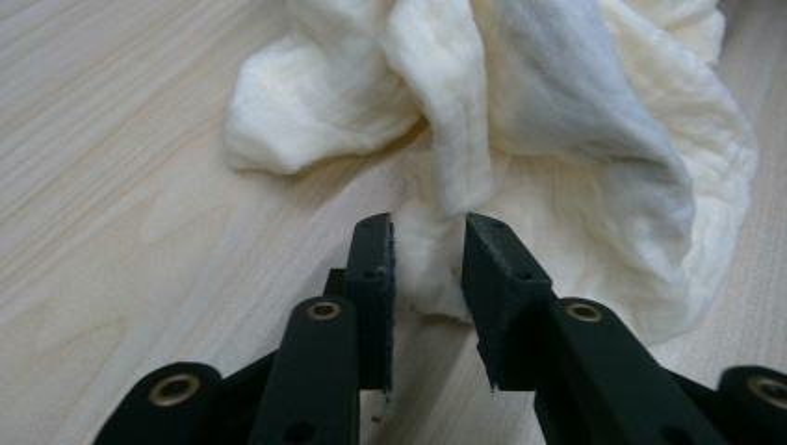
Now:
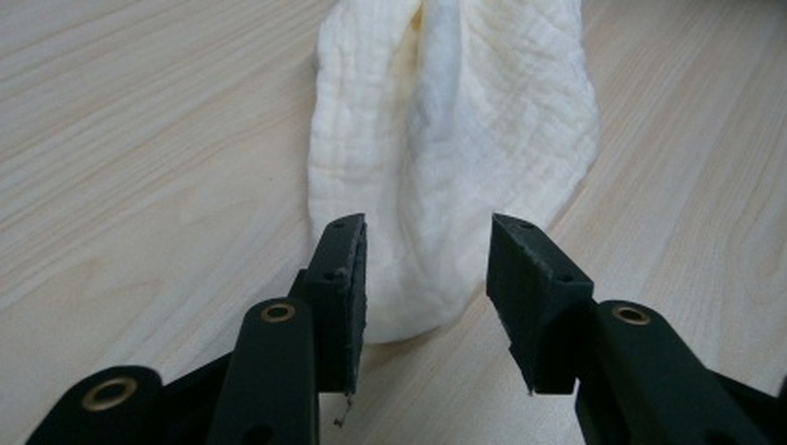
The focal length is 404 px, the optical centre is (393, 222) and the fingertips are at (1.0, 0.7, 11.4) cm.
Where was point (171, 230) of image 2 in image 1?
[132, 254]
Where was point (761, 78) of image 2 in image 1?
out of view
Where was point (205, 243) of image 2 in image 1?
[174, 265]
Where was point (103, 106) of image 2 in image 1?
[35, 115]
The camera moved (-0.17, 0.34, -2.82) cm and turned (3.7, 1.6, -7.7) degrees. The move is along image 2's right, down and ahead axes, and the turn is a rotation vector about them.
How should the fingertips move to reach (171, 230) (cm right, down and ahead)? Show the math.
In image 1: (132, 254)
Lens distortion: small
Corrected for the turn = (132, 254) rotated by (-3.7, -1.6, 7.7) degrees = (111, 244)
Disparity in x = 111 − 171 = -60 px
Pixels from centre = 111 − 393 = -282 px
Depth = (focal length × move right − pixels from centre × move ahead) ÷ disparity = (404 × (-0.17) − (-282) × (-2.82)) ÷ (-60) = (-68.68 − 795.24) ÷ (-60) = -863.92 ÷ (-60) = 14.4 cm
Right of the camera = (x − centre x) × depth ÷ focal length = (171 − 393) × 14.4 ÷ 404 = -7.9 cm
Down from the camera = (y − centre y) × depth ÷ focal length = (230 − 222) × 14.4 ÷ 404 = 0.3 cm
Offset = (right, down, depth) − fingertips = (-7.9, 0.3, 14.4) − (1.0, 0.7, 11.4) = (-8.9, -0.4, 3.0) cm
Would closing now pinch that exact spot? no
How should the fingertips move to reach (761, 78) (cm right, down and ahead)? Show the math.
In image 1: out of view, so can't triangulate
Depth ≈ 21.1 cm
Right of the camera ≈ 19.4 cm
Down from the camera ≈ -7.6 cm
Offset = (right, down, depth) − fingertips = (19.4, -7.6, 21.1) − (1.0, 0.7, 11.4) = (18.4, -8.3, 9.7) cm
Would closing now pinch that exact spot? no
